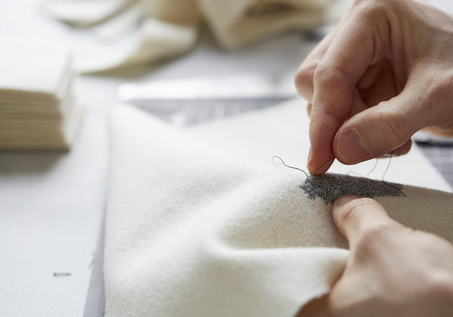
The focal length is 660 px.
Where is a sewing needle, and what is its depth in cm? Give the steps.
Pixel: (320, 168)
Edge pixels: (307, 178), (334, 158)
Size in pixels = √((334 − 307)² + (178 − 158)²) = 34 px
Actual size ≈ 1.7 cm
Distance = focal length × actual size ÷ size in pixels = 660 × 1.7 ÷ 34 = 33.0 cm
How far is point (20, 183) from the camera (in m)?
0.42
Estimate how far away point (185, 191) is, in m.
0.34
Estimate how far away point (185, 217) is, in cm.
33.2
